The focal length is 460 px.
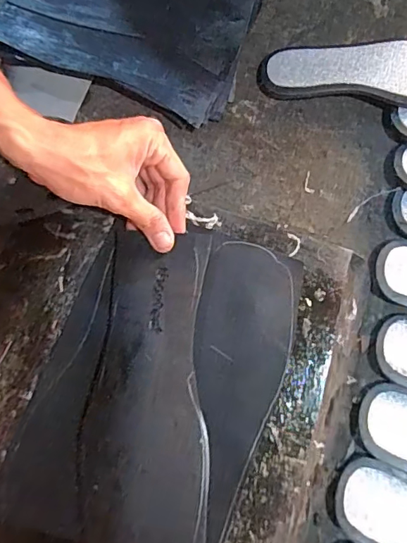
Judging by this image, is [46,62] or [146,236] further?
[46,62]

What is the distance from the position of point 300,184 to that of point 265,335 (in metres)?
0.159

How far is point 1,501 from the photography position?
44.9 cm

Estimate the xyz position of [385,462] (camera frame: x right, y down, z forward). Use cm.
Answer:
(16.2, 15.8, 43.7)

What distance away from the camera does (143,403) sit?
0.410 meters

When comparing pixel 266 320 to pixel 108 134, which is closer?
pixel 108 134

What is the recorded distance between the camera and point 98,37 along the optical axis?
48.3cm

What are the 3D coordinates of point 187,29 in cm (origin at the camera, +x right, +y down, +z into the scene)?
(-2.0, -27.4, 48.2)

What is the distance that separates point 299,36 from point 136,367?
380mm

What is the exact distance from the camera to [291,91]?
0.462 metres

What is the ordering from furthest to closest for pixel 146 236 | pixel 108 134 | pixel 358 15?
pixel 358 15 > pixel 146 236 > pixel 108 134

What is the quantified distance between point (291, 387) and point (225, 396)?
5.5 cm

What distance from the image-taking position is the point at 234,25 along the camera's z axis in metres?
0.478

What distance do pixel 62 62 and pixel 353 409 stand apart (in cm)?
45.3

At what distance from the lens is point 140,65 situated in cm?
47.8

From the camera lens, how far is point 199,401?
1.361ft

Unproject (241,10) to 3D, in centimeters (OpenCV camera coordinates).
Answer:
(4.1, -30.4, 48.1)

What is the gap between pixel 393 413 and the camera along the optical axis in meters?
0.438

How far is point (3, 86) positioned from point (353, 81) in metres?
0.327

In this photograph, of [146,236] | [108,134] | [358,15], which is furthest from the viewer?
[358,15]

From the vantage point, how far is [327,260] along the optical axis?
0.425 metres

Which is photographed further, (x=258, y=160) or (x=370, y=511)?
(x=258, y=160)

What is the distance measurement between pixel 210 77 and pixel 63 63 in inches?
6.12
